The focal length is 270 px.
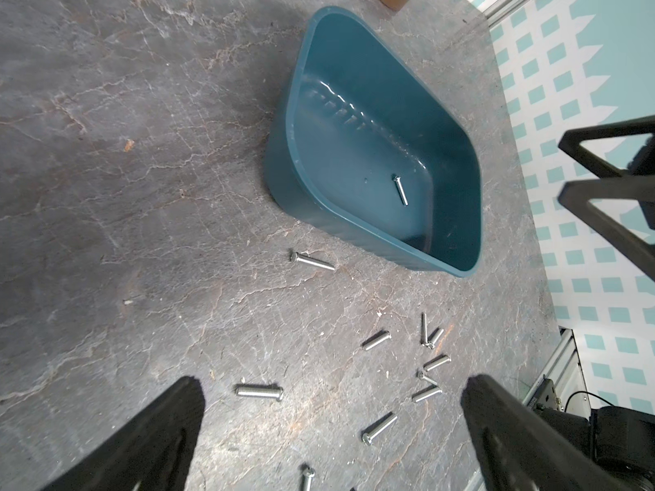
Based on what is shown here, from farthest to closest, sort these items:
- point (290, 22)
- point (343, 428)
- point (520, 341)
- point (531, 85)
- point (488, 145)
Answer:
point (531, 85) → point (488, 145) → point (520, 341) → point (290, 22) → point (343, 428)

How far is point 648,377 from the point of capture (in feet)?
1.796

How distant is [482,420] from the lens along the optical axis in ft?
0.282

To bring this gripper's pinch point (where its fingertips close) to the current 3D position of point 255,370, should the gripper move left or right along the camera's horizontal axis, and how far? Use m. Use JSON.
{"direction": "left", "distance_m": 0.051}

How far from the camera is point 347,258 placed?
10.28 inches

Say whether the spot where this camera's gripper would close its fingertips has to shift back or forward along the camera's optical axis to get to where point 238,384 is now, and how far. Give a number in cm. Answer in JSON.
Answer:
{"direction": "forward", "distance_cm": 9.1}

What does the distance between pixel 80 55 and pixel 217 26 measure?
0.320 feet

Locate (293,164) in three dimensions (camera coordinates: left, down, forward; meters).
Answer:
(0.020, -0.045, 0.162)

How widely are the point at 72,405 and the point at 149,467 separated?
105 mm

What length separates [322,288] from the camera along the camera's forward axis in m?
0.239

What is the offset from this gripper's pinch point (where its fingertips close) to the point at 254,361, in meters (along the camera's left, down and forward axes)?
(0.052, 0.028, 0.099)

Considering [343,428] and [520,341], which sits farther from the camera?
[520,341]

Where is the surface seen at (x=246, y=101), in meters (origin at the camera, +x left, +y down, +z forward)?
(0.065, -0.109, 0.219)

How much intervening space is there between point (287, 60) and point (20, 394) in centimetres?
27.6

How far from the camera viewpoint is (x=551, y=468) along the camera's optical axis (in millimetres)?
61

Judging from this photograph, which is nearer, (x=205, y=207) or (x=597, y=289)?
(x=205, y=207)

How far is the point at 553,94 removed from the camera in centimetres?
59.9

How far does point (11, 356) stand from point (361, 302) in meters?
0.224

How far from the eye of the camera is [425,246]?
33.1cm

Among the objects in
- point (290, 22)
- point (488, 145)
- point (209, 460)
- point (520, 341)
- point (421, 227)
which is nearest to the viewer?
point (209, 460)

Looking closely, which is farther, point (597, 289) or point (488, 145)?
point (597, 289)

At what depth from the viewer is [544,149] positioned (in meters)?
0.625

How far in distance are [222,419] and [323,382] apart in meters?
0.080

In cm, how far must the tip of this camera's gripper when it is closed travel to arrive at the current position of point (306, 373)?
13.1

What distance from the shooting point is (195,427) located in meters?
0.095

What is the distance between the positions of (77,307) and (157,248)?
0.046 meters

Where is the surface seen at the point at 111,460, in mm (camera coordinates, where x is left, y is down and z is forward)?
(48, 44, 62)
